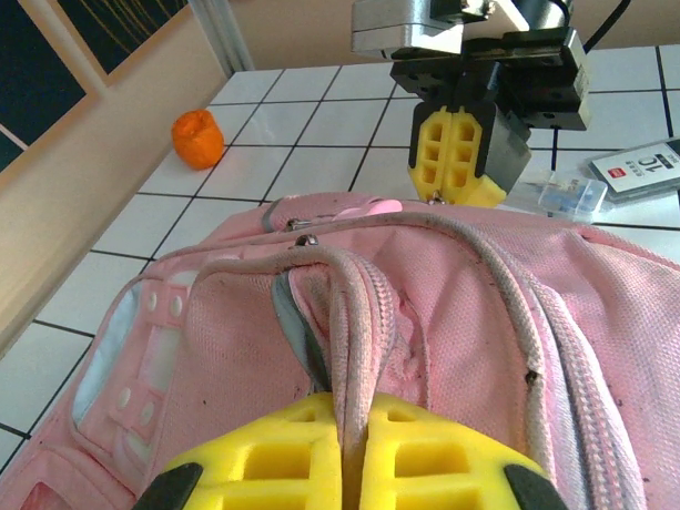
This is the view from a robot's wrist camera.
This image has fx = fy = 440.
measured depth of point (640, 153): 40 cm.
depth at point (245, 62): 77 cm.
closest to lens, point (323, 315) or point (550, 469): Point (550, 469).
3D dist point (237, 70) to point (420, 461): 82 cm.
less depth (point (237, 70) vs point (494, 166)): Point (494, 166).
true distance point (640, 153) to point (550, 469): 42 cm.
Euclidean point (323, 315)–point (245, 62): 78 cm.
